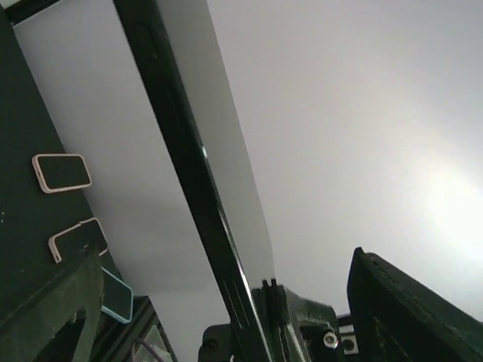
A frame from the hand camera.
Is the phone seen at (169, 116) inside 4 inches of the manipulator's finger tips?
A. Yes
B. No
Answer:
A
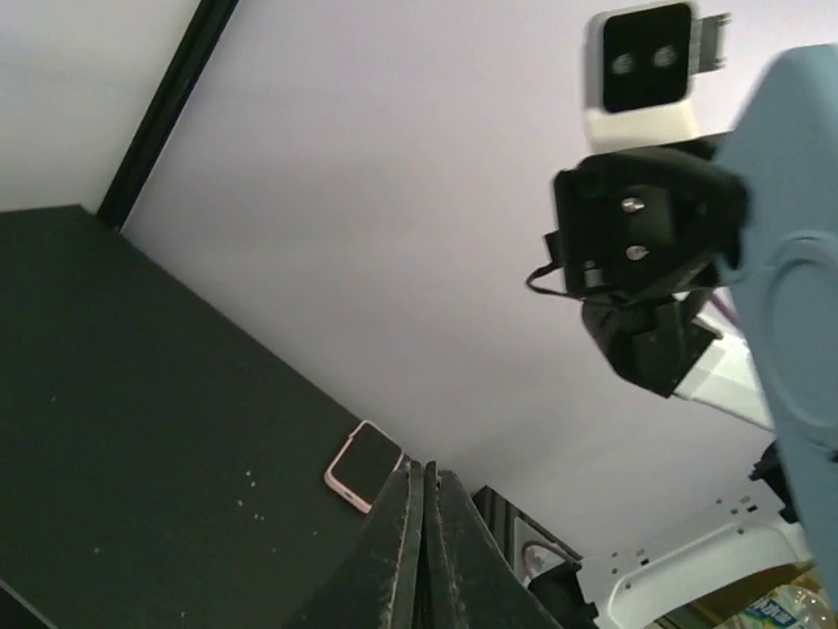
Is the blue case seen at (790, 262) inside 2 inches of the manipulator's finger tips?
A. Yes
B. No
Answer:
B
